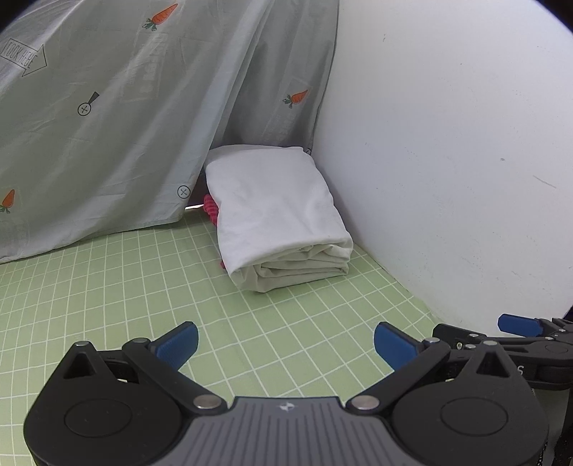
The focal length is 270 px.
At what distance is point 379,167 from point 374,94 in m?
0.145

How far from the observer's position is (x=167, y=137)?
422 mm

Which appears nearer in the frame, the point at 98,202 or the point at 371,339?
the point at 371,339

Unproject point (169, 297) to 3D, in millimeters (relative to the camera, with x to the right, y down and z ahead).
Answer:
(-187, 60, 398)

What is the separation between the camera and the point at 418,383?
0.216ft

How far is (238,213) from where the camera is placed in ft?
1.344

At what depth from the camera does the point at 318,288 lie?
46.0 cm

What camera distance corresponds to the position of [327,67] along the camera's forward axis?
18.52 inches

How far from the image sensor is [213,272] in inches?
18.03

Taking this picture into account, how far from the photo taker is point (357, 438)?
47mm

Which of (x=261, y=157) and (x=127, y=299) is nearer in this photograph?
(x=127, y=299)

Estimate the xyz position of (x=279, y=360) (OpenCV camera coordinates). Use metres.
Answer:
(-0.008, 0.134, 0.339)

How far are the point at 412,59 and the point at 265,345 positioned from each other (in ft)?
1.663

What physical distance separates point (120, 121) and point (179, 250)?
0.933 feet

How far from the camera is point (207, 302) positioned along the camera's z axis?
0.403 m

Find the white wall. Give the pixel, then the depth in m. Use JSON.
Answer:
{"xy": [448, 143], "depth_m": 0.318}

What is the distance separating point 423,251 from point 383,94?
0.959 ft

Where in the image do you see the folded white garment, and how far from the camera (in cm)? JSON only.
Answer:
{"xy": [276, 212], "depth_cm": 42.3}

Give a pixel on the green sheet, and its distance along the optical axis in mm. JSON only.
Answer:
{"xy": [143, 305], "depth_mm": 377}

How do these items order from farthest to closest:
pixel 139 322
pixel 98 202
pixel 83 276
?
pixel 98 202 > pixel 83 276 > pixel 139 322
